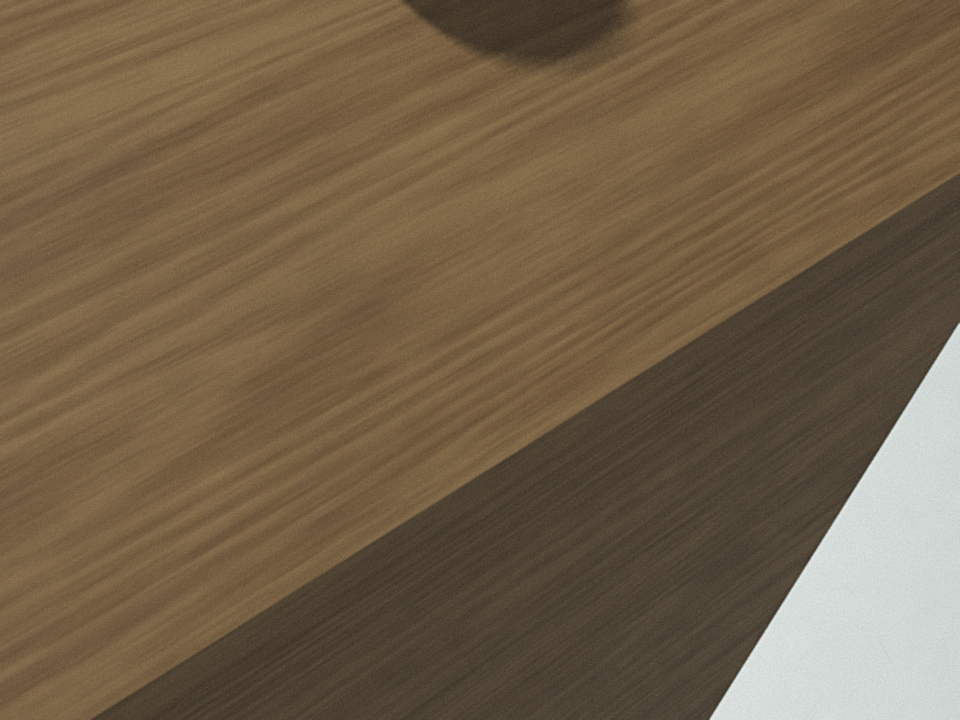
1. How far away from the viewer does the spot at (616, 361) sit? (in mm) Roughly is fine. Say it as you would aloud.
four hundred sixty millimetres
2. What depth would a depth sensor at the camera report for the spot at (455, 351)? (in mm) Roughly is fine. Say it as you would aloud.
four hundred fifty millimetres
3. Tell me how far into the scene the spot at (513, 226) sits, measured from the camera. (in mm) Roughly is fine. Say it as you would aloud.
four hundred seventy-nine millimetres
